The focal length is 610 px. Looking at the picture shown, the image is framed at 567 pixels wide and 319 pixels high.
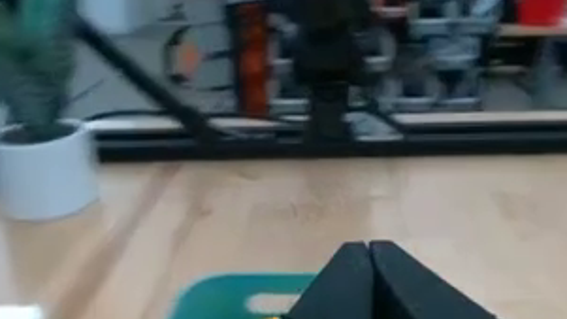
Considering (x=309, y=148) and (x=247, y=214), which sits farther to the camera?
(x=309, y=148)

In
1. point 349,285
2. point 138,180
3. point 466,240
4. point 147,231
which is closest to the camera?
point 349,285

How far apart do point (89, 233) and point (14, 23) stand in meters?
0.195

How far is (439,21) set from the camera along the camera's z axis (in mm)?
2208

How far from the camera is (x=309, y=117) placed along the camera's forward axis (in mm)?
721

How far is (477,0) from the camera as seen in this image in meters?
2.221

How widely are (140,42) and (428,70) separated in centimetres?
338.0

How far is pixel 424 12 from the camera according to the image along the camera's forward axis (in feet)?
7.481

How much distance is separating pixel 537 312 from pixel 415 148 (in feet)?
1.086

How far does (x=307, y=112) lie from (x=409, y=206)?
0.195 meters

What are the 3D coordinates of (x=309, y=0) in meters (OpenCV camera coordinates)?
(0.022, -0.130, 0.504)

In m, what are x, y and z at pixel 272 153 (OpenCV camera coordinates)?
(-0.013, -0.007, 0.734)

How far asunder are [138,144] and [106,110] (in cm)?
21.6

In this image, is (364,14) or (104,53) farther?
(104,53)

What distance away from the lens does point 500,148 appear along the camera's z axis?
2.335ft

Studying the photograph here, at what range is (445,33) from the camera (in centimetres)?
221.8

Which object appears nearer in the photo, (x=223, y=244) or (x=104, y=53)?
(x=223, y=244)

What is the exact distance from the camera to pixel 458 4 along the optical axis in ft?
7.347

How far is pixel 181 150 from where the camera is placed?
29.21 inches

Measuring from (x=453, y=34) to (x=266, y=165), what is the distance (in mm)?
1705

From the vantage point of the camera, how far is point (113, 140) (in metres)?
0.772

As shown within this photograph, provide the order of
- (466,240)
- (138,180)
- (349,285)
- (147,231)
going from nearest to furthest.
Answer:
(349,285), (466,240), (147,231), (138,180)

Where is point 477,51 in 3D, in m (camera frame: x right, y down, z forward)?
(0.742, -0.410, 2.304)
